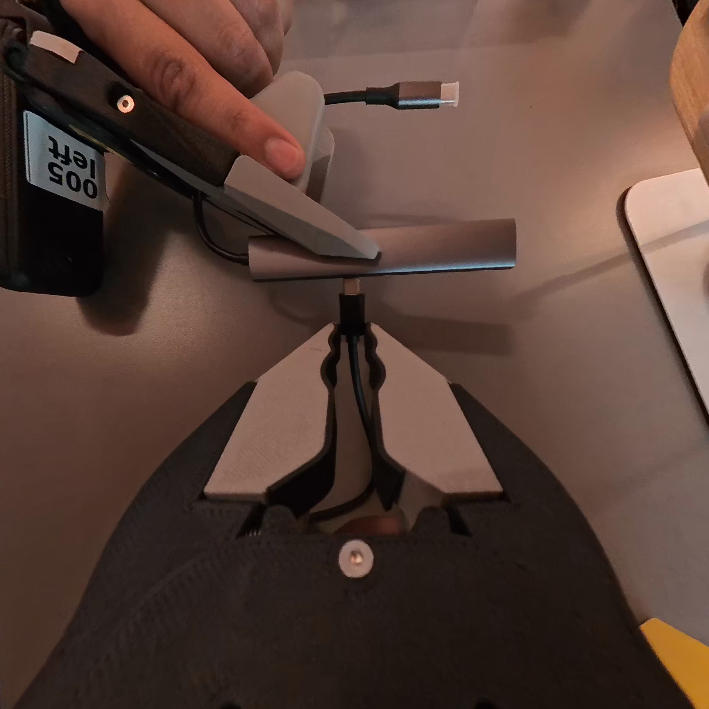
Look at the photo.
Query: Between the grey table at (153, 383) and the silver plug at (418, 95), what's the distance? Roughly is fine.
Result: 210mm
Query: Distance from camera to the white slab at (671, 249) minus distance to the grey table at (153, 383): what is it? Roughly is fine.
Result: 58mm
Query: What's the distance from my viewpoint to the grey hub at (441, 245)? Roughly is fine.
Result: 133mm
Query: Which lies at a shorter distance from the camera: the surface at (602, 472) or the surface at (189, 72)?
Result: the surface at (189, 72)
Query: Compute the depth of the black usb-c plug at (351, 308) in camera coordinates. Roughly is fine.
Result: 144mm
Query: Tell me the distance between the camera and the surface at (447, 456). Roughly is fine.
Result: 72mm
Query: In the actual world, the surface at (80, 314) is how far from the white slab at (671, 249)? Roughly is fine.
Result: 422mm
